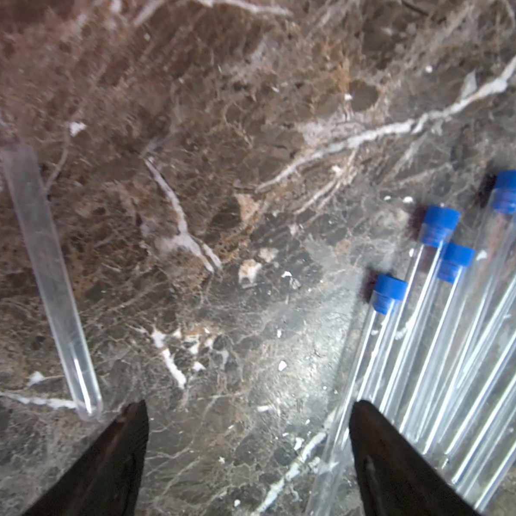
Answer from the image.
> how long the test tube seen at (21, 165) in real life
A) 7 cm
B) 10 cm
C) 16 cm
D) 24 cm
C
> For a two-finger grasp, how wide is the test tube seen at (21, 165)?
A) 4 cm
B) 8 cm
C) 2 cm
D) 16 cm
C
